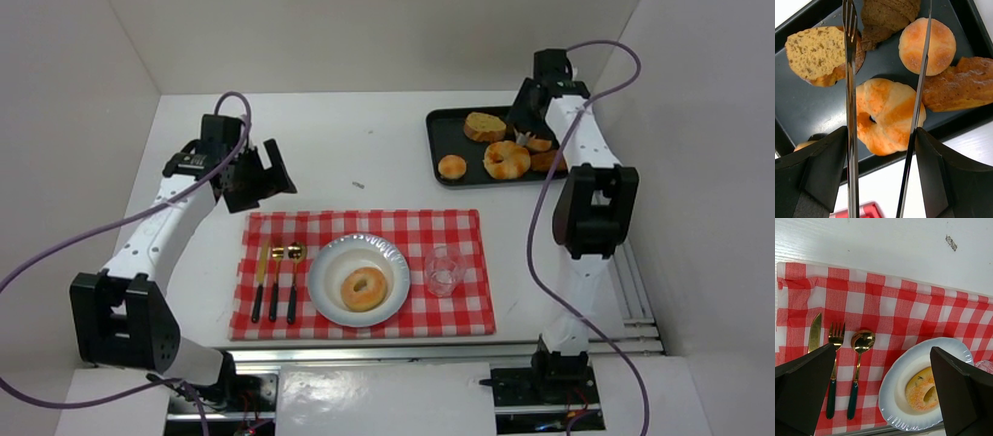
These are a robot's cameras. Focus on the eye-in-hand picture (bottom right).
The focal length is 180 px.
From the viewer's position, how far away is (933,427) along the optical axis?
449mm

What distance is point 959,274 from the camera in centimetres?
32.7

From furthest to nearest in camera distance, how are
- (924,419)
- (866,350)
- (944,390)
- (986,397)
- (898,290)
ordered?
(924,419), (866,350), (898,290), (944,390), (986,397)

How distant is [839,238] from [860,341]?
0.490ft

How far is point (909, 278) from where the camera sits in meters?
0.296

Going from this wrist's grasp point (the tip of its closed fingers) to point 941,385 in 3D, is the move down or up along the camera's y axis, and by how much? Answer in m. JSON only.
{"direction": "down", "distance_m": 0.022}

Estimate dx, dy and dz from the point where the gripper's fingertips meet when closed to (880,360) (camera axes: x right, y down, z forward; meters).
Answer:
(-0.004, 0.043, 0.172)

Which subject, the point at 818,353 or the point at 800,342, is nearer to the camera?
the point at 818,353

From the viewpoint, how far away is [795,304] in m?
0.232

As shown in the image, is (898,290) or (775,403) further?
(898,290)

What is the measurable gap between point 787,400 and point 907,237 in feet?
0.884

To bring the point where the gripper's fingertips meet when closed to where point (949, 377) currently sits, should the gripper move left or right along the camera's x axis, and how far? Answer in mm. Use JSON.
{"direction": "right", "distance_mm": 41}

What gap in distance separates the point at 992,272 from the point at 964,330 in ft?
0.422

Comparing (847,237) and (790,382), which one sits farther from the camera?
(847,237)

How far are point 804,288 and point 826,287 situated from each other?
0.028m

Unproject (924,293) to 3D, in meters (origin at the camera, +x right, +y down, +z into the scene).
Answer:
(0.068, -0.056, 0.300)

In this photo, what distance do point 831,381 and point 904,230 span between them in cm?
26.9

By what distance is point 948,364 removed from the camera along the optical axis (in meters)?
0.106

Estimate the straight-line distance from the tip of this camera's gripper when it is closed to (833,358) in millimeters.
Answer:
41

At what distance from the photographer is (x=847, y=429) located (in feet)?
1.109

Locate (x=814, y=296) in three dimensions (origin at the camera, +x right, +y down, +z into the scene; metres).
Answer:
(-0.094, -0.041, 0.243)

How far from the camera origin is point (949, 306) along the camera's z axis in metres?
0.322

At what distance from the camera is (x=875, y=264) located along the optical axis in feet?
0.888

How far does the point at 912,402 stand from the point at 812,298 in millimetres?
260

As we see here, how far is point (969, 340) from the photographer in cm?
37.9

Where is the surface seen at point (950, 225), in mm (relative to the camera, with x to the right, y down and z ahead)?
(110, -168, 291)

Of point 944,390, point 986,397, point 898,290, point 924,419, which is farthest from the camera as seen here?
point 924,419
